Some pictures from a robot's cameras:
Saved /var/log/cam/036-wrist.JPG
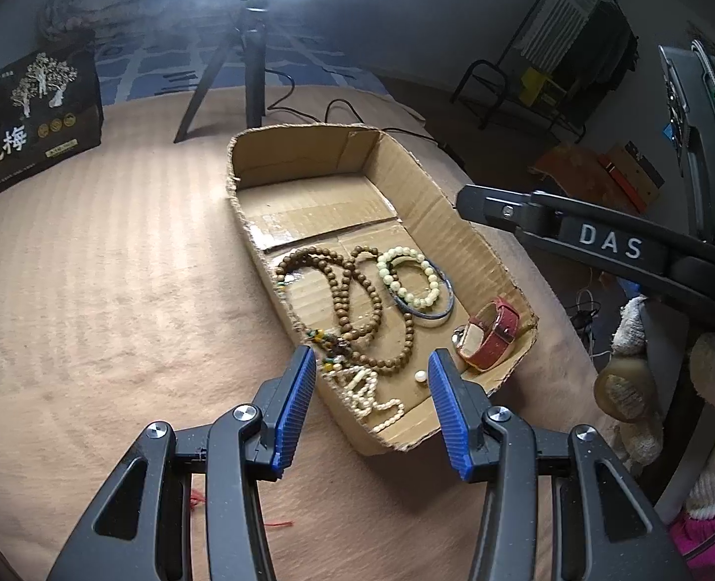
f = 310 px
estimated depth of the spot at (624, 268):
2.6 inches
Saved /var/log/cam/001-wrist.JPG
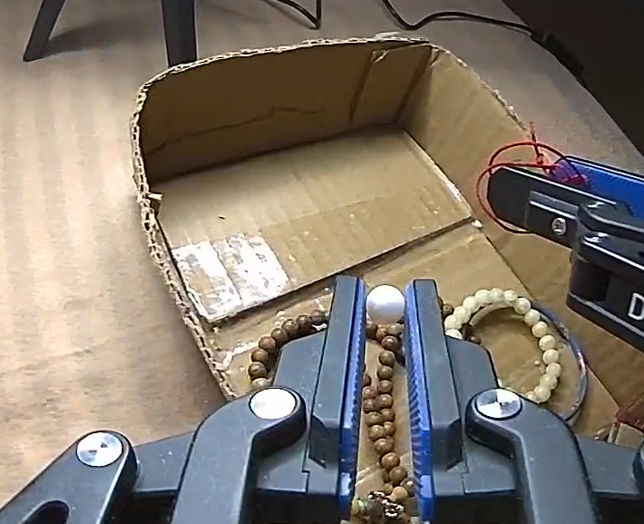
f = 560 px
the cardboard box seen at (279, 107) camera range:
10.4 inches
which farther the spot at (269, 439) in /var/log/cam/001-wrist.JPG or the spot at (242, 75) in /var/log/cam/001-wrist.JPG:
the spot at (242, 75) in /var/log/cam/001-wrist.JPG
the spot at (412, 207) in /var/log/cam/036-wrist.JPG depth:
11.5 inches
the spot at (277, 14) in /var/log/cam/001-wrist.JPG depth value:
14.2 inches
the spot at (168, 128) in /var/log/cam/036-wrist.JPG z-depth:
11.4 inches
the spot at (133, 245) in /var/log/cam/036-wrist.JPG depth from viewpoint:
8.1 inches
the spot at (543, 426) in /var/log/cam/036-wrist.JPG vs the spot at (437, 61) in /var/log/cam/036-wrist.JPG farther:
the spot at (437, 61) in /var/log/cam/036-wrist.JPG
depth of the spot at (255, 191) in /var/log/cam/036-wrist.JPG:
10.5 inches
